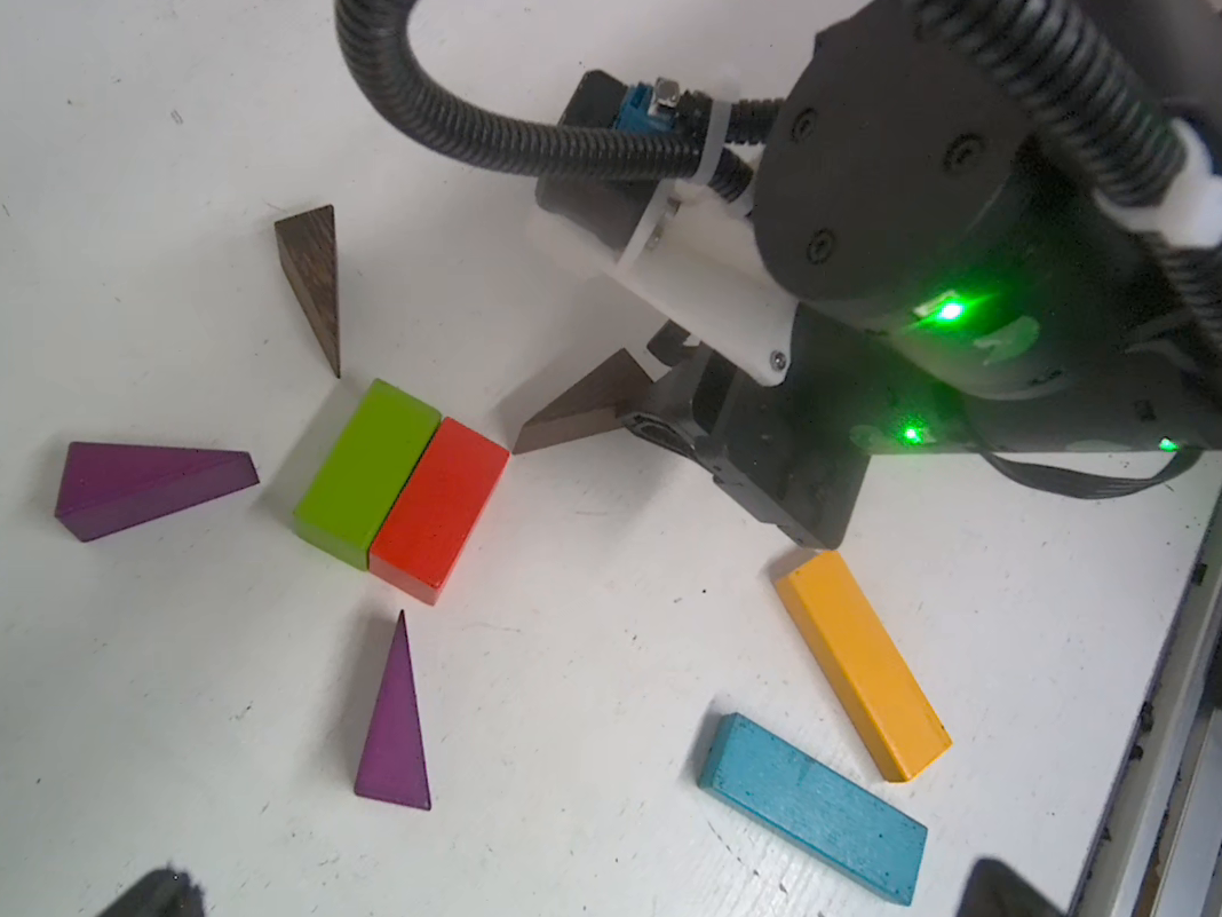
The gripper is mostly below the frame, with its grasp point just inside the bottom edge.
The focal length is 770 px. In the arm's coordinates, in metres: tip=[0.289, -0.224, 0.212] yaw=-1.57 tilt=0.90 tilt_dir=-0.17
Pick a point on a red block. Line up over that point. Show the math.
Red block: pixel (460, 469)
Going straight down, the gripper lands at: (465, 855)
Error right in the image ~ -0.011 m
Error up in the image ~ 0.127 m
Image right, in the arm's axes = (cos(yaw), sin(yaw)) = (cos(-1.57), sin(-1.57)) = (0.001, -1.000)
Image up, in the arm's axes = (-sin(yaw), cos(yaw)) = (1.000, 0.001)
Move = error right * image right + error up * image up = -0.011 * (0.001, -1.000) + 0.127 * (1.000, 0.001) = (0.127, 0.011) m
Target = tip + move = (0.289, -0.224) + (0.127, 0.011) = (0.416, -0.213) m
Distance to move = sqrt(0.127**2 + 0.011**2) = 0.127 m
Lined up to begin with (within 0.02 m)? 0.127 >= 0.02, so no
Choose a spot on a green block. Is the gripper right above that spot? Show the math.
Green block: pixel (360, 480)
Going straight down, the gripper lands at: (465, 855)
Error right in the image ~ -0.048 m
Error up in the image ~ 0.119 m
Image right, in the arm's axes = (cos(yaw), sin(yaw)) = (cos(-1.57), sin(-1.57)) = (0.001, -1.000)
Image up, in the arm's axes = (-sin(yaw), cos(yaw)) = (1.000, 0.001)
Move = error right * image right + error up * image up = -0.048 * (0.001, -1.000) + 0.119 * (1.000, 0.001) = (0.119, 0.048) m
Target = tip + move = (0.289, -0.224) + (0.119, 0.048) = (0.408, -0.176) m
Distance to move = sqrt(0.119**2 + 0.048**2) = 0.128 m
Lined up (within 0.02 m)? 0.128 >= 0.02, so no
